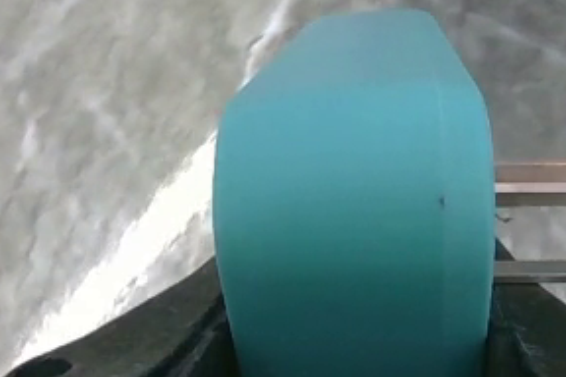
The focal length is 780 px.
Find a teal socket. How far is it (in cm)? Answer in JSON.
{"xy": [354, 218], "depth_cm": 8.2}
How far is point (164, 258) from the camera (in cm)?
26.2
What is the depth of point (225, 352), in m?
0.09
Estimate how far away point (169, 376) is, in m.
0.08
